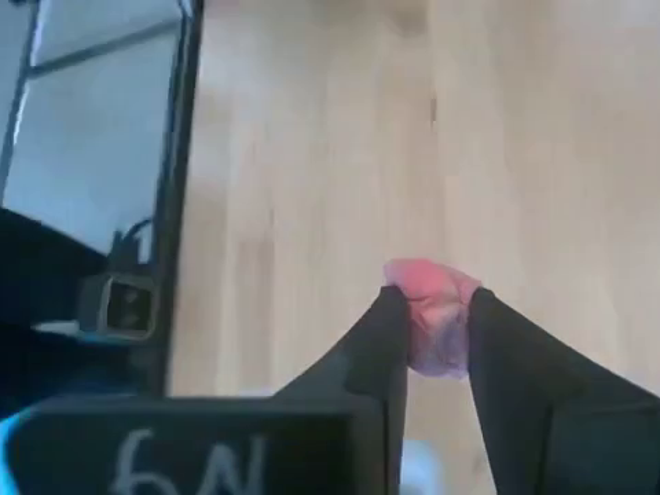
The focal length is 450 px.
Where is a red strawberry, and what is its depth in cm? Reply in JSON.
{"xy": [428, 310], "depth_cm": 10.9}
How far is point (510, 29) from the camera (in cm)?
34.4
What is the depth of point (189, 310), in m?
0.359
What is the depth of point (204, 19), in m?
0.457
